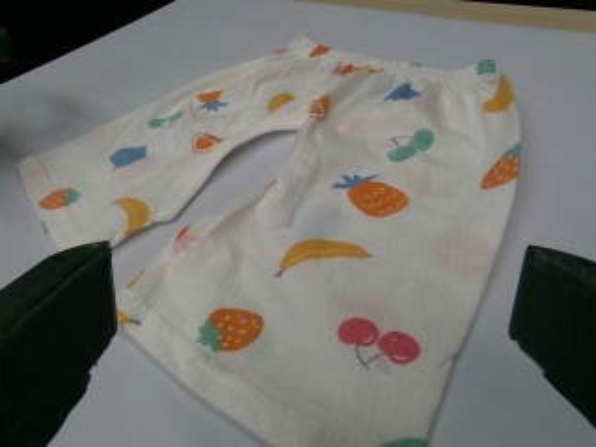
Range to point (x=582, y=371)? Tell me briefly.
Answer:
About 76 mm from the camera.
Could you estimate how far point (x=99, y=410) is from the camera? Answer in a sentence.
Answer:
Its depth is about 168 mm.
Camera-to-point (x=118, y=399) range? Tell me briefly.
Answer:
Looks like 170 mm.
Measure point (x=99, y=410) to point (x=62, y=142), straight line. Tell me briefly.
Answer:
About 261 mm, straight-line.
